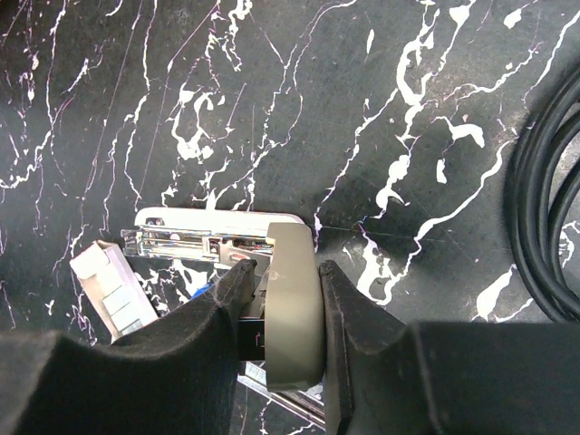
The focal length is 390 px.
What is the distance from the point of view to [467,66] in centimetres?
16.8

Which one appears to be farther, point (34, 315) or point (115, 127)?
point (34, 315)

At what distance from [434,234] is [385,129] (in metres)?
0.056

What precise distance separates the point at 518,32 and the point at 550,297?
113 millimetres

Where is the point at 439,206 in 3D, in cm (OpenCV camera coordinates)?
(7.2, -0.5, 18.4)

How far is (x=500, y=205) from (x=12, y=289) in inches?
14.75

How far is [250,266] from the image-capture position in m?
0.142

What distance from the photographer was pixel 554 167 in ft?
0.507

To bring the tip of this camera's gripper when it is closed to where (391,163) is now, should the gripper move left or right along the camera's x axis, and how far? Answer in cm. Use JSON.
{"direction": "right", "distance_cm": 5.2}

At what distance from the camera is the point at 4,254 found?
332mm

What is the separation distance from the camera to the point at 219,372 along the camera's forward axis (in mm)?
103

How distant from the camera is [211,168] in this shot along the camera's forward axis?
232mm

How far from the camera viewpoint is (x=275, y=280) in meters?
0.117

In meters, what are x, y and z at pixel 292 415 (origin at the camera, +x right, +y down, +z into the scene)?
(0.002, 0.126, 0.247)

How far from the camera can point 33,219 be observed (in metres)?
0.307

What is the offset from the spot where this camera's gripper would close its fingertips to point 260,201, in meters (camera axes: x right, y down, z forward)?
(-0.014, -0.028, 0.074)

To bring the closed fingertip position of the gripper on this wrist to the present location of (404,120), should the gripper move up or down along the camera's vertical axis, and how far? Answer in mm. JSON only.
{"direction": "up", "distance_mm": 65}

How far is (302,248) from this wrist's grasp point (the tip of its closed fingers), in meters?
0.011

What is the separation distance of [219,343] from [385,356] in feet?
0.208

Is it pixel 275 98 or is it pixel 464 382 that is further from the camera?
pixel 275 98

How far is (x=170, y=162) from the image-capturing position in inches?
9.55

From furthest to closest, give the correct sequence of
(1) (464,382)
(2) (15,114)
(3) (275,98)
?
(2) (15,114), (3) (275,98), (1) (464,382)

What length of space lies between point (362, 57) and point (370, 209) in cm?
7.3

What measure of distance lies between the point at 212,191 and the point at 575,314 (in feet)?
0.628

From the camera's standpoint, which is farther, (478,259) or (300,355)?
(478,259)

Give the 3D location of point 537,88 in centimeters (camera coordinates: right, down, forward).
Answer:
(10.3, -5.4, 15.9)

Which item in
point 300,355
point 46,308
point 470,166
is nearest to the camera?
point 300,355
